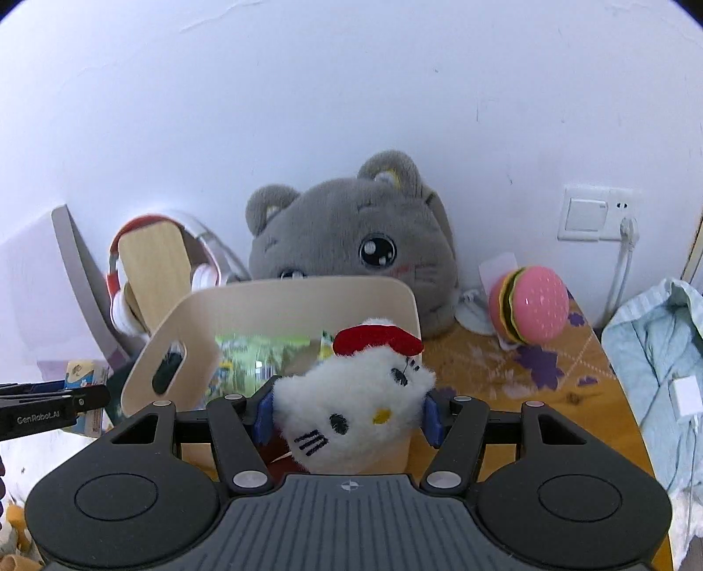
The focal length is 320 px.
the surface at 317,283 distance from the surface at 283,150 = 17.4 cm.
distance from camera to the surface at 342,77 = 30.9 cm.
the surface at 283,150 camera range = 36.9 cm.
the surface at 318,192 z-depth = 36.8 cm.
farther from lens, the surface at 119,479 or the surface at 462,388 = The surface at 462,388.
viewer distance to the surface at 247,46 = 28.1 cm.
